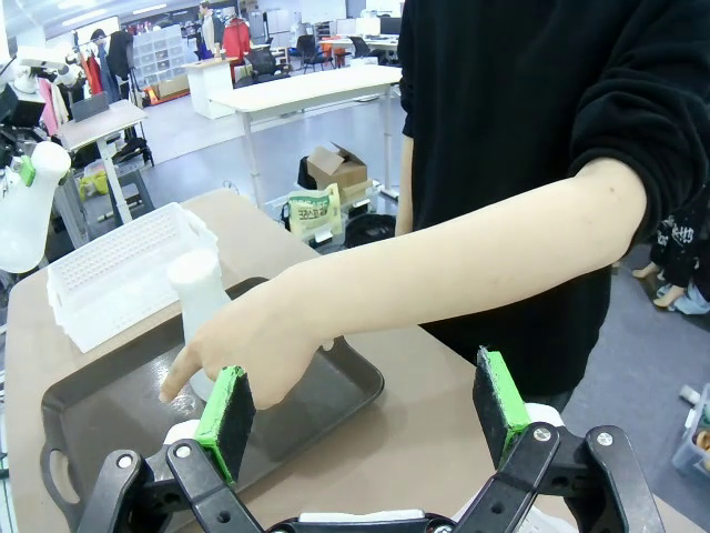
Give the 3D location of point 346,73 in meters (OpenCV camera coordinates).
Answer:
(-0.054, -1.205, 2.203)

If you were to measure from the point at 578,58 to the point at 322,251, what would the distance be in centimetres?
197.6

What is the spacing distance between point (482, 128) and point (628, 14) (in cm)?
19.1

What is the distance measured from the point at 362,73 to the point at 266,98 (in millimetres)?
710

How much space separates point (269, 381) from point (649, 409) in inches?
63.67

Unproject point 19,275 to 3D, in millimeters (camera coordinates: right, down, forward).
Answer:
(-2006, 1, 1801)

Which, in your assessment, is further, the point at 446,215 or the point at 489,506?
the point at 446,215

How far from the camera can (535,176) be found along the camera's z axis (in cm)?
35.7

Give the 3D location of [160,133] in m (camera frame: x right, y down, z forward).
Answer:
(-2.584, -1.875, 4.673)

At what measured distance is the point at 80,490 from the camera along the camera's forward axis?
0.33m

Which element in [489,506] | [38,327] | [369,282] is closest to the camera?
[489,506]

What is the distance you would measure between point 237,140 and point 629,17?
427.8cm

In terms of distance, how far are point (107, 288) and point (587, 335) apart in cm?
76.8

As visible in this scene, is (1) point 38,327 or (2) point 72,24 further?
(2) point 72,24

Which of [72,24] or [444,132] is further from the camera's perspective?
[72,24]

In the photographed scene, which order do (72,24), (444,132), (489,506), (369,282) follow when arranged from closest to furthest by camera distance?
(489,506), (369,282), (444,132), (72,24)

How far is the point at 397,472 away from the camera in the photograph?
367 millimetres

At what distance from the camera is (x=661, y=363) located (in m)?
1.39

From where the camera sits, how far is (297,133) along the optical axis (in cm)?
401.7

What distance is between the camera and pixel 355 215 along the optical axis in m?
2.40

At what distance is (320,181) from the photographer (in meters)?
2.32

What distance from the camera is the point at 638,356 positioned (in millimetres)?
1438

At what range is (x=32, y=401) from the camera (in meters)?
0.43
